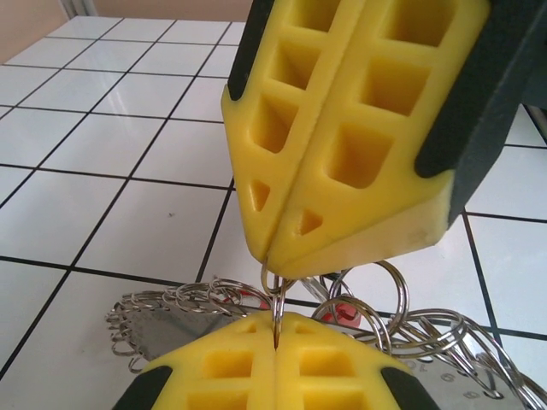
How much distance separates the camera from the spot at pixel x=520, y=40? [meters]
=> 0.046 meters
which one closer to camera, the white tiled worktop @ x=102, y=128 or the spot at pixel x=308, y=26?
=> the spot at pixel x=308, y=26
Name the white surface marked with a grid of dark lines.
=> A tiled worktop
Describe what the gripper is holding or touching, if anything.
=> The gripper's fingertips are at a shiny metal ring, which they appear to be gripping.
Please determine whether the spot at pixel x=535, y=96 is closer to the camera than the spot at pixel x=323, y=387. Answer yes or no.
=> no
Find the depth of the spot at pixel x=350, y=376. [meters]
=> 0.063 meters
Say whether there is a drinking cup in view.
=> No, there is no drinking cup in view.
